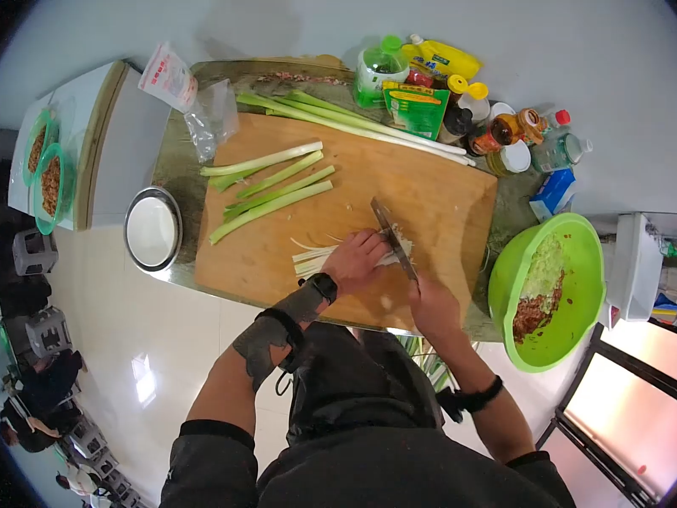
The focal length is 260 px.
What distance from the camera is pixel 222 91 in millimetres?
504

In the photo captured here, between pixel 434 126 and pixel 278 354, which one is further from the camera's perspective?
pixel 434 126

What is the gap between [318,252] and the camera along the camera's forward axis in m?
0.531

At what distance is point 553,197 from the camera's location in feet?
1.564

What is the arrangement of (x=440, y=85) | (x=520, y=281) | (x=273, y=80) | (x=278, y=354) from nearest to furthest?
(x=278, y=354)
(x=520, y=281)
(x=440, y=85)
(x=273, y=80)

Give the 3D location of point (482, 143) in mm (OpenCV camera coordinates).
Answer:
(306, -235, 462)

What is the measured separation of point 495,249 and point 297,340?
1.647 ft

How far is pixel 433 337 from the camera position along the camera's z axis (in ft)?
1.298

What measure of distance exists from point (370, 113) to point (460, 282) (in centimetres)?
44.2

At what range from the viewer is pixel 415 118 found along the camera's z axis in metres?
0.455

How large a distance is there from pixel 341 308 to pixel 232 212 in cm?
30.8

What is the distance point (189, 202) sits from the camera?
53.3 centimetres

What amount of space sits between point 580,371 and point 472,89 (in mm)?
2564

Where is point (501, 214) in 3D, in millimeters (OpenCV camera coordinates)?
(404, -95, 551)

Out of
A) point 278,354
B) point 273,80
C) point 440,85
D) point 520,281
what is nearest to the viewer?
point 278,354

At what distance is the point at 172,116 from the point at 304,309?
2.027ft

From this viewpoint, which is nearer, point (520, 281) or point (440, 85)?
point (520, 281)

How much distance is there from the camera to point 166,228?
1.699ft

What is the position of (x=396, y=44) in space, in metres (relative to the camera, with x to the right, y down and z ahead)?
(0.090, -0.338, 0.314)

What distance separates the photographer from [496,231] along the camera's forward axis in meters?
0.555

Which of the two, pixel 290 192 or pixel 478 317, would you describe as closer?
pixel 290 192

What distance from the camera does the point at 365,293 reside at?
21.76 inches

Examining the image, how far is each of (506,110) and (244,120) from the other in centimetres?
59.2
